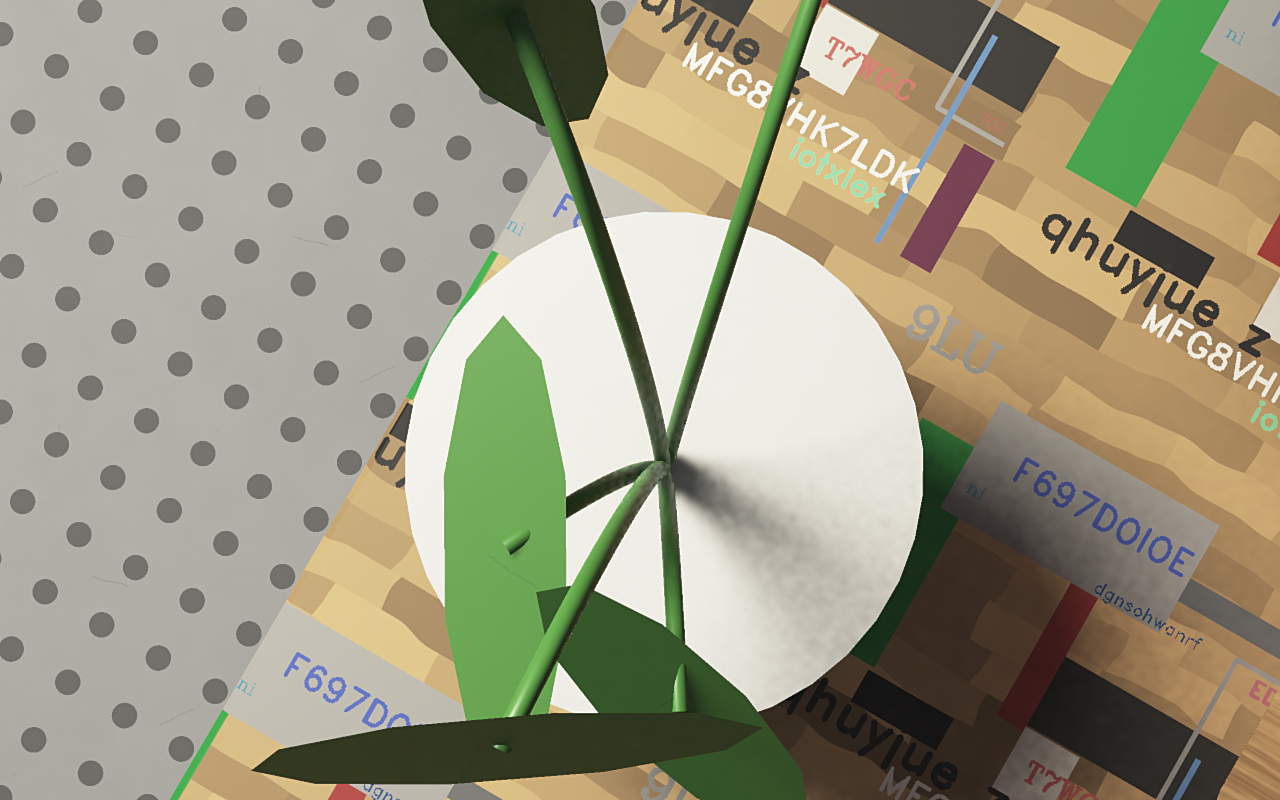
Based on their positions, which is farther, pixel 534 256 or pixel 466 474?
pixel 534 256

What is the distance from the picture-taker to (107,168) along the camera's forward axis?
1.42 meters

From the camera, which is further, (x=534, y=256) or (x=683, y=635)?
(x=534, y=256)

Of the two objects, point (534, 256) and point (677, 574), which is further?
point (534, 256)

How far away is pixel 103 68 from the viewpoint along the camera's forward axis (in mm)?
1423

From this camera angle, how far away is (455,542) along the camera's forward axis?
1.842 feet

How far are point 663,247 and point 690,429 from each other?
46 mm

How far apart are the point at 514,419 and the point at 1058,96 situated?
308mm

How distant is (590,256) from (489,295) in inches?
1.07

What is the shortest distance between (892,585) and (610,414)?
3.22 inches

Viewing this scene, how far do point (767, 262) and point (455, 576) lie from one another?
164 mm

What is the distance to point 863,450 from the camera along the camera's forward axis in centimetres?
69.0

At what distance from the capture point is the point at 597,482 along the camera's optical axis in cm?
58.0

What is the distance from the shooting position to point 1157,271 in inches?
31.87

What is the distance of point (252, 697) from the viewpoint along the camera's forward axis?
31.54 inches

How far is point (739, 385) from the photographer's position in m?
0.69

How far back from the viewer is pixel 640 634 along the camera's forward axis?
572 millimetres

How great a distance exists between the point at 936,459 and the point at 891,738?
0.268ft

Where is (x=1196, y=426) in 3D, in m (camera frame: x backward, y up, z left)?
(-0.806, -0.008, -0.162)

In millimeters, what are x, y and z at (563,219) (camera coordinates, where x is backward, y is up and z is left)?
(-811, 53, 22)

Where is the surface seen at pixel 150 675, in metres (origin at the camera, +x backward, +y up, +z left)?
(-1.399, -0.139, 0.247)
